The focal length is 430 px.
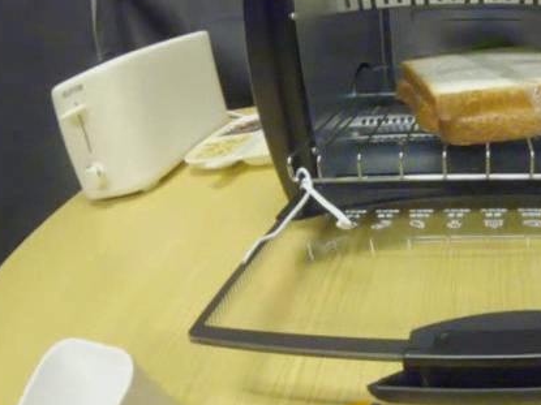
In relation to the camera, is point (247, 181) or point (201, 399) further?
point (247, 181)

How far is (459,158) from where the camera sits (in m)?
0.219

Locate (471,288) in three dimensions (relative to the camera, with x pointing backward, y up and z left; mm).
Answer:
(-191, -49, -98)

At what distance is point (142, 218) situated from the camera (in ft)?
1.329

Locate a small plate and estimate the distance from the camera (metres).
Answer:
(228,149), 0.454 metres

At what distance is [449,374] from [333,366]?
67 mm

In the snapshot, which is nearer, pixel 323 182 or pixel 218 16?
pixel 323 182

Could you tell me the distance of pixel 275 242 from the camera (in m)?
0.284

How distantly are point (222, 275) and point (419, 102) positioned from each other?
0.167 m

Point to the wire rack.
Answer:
(496, 154)

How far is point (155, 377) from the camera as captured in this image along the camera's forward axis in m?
0.209

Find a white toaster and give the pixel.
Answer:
(137, 112)

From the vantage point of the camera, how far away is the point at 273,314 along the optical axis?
0.216 meters

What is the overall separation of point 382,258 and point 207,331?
0.114 metres

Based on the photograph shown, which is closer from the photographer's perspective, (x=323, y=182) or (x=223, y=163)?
(x=323, y=182)

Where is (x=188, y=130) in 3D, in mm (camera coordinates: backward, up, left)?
(-497, 94, 105)

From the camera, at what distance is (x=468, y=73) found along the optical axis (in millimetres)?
205

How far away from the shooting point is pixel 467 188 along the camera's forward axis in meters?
0.221

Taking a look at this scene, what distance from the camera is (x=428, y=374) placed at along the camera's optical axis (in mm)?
124

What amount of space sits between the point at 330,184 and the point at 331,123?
6.4 centimetres
